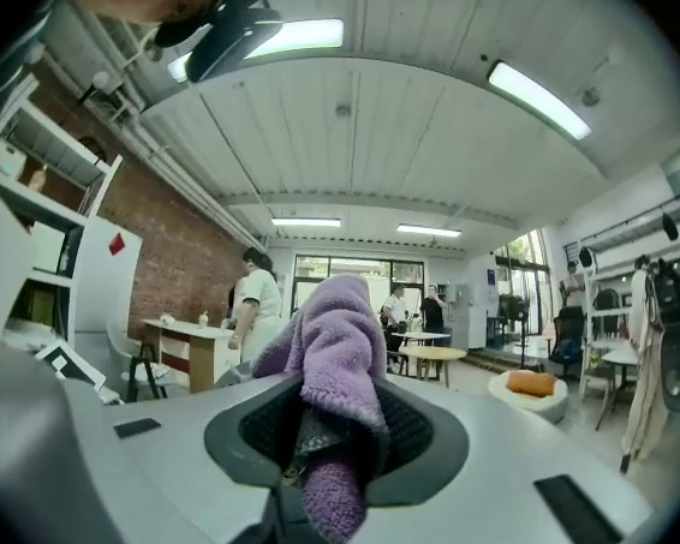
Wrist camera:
In this image, the depth of the surface at [398, 133] is roughly 5.4 feet.
In this image, the depth of the surface at [434, 156] is roughly 6.1 feet.
In this image, the depth of the surface at [303, 239] is roughly 15.0 feet.
In this image, the depth of the surface at [476, 374] is roughly 8.3 feet.
In this image, the depth of the surface at [316, 171] is roughly 7.6 feet.
In this image, the depth of the surface at [210, 330] is roughly 5.4 feet.
The estimated depth of the surface at [281, 199] from the camera is 9.1 feet.
Measured in 3D, the distance from the surface at [434, 156] to the surface at [476, 374] is 11.6 feet.
